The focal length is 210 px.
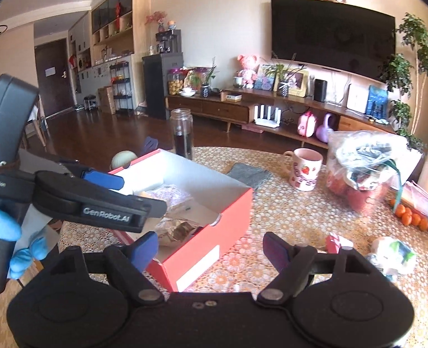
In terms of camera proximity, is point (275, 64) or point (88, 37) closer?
point (275, 64)

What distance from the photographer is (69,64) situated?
11.966 ft

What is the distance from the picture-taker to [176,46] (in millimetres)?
2313

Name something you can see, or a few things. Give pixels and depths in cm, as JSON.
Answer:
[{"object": "box", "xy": [216, 233], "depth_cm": 31.2}]

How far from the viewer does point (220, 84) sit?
90.09 inches

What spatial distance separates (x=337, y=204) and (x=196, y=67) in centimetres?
227.1

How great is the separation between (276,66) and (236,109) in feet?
1.930

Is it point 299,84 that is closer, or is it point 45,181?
point 45,181

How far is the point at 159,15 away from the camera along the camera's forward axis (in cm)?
212.3

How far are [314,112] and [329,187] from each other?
1405 mm

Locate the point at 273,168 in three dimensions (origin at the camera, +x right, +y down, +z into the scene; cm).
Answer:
(18.7, -1.9, 63.0)

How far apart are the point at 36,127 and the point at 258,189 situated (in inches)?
127.56

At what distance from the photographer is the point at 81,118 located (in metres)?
3.359

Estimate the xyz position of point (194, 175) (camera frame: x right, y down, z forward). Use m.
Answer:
(-0.043, 0.004, 0.460)

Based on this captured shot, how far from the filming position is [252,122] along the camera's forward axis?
201.0 centimetres

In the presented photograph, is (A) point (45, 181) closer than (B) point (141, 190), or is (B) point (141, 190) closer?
(A) point (45, 181)

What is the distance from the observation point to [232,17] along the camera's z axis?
1786 mm

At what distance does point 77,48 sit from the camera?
3.380 meters
